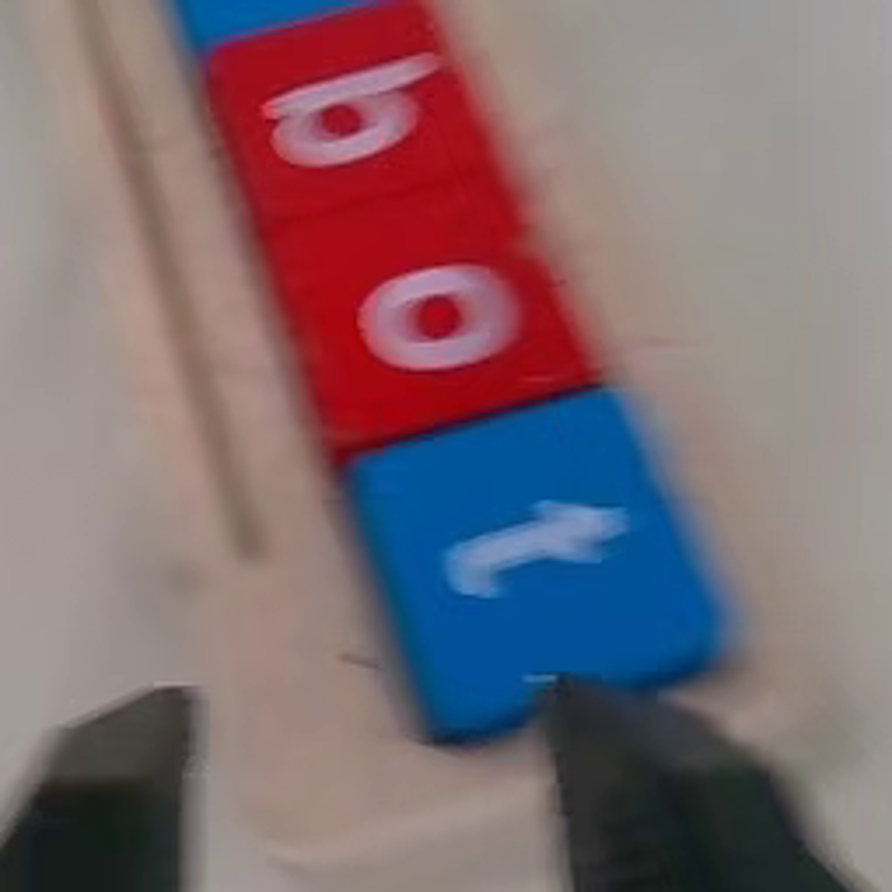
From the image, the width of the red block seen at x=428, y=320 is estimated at 31 mm.
